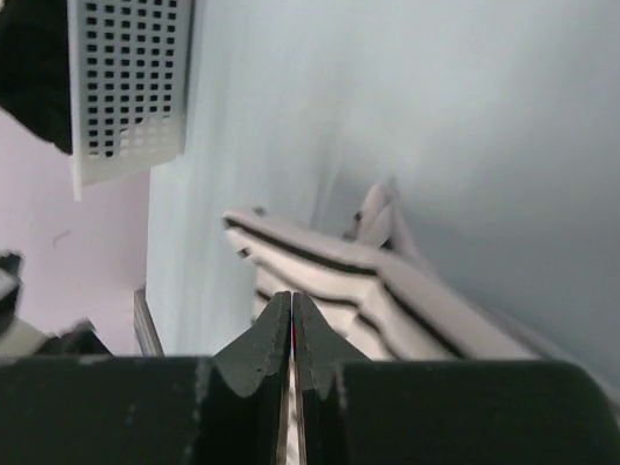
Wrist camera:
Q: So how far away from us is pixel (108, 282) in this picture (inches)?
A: 30 in
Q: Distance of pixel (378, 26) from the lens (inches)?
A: 8 in
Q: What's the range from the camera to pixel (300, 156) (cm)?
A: 27 cm
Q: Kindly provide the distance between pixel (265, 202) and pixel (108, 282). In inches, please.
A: 22 in
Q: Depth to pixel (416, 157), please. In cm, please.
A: 19 cm
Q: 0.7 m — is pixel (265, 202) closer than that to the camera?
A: Yes
